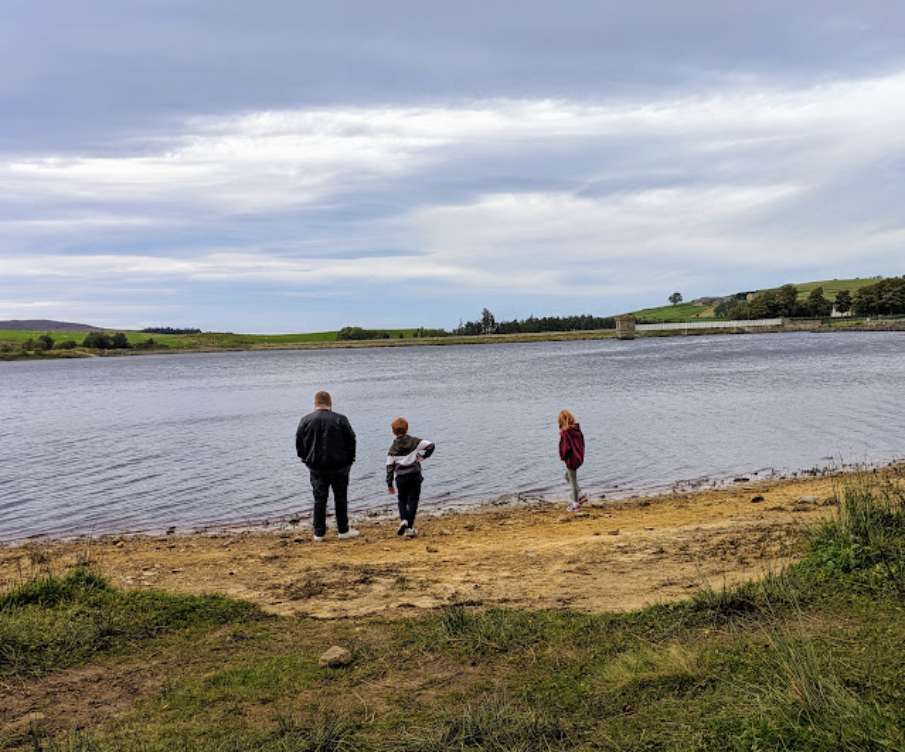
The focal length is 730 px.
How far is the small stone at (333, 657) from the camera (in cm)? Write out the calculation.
Endpoints: (318, 659), (352, 657)
True size ≈ 27.9 cm
Size in pixels = √((352 − 318)² + (659 − 657)²) = 34 px
Depth = focal length × true size ÷ size in pixels = 730 × 27.9 ÷ 34 = 599.0 cm
